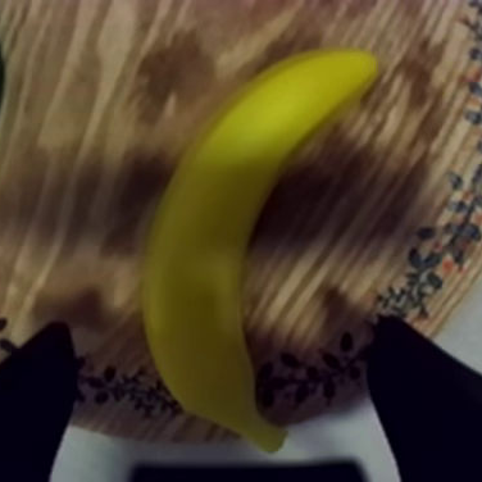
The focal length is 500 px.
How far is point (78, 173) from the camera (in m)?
0.210
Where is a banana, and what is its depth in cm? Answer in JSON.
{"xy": [292, 98], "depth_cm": 17.1}
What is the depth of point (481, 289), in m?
0.204
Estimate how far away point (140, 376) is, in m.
0.214
